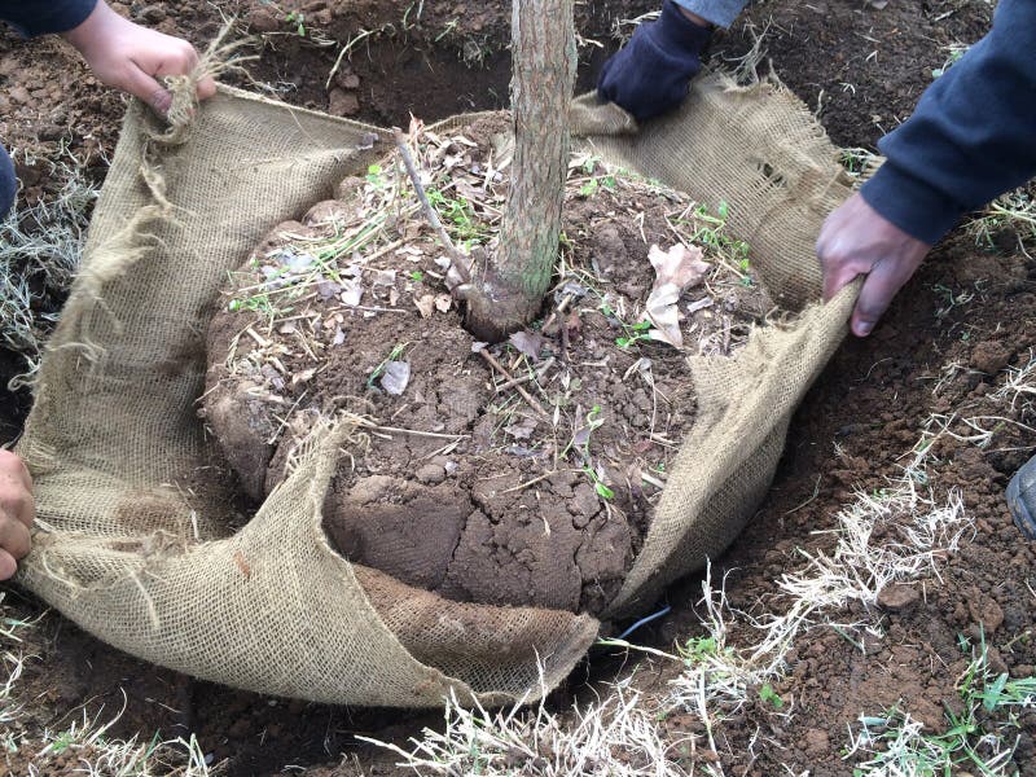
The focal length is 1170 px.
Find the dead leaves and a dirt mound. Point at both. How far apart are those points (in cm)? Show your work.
Dead leaves: pixel (671, 289), depth ≈ 104.4 cm
Dirt mound: pixel (468, 407), depth ≈ 98.2 cm
Offset in the image plane ≈ 20.6 cm
Depth offset = 104.4 - 98.2 = 6.2 cm
Straight-line distance = √(offset in the image plane² + depth offset²) = √(20.6² + 6.2²) = 21.5 cm
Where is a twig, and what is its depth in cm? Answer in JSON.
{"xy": [429, 209], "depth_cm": 93.2}
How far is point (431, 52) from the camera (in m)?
1.291
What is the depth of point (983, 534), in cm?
90.1
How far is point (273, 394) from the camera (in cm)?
99.2
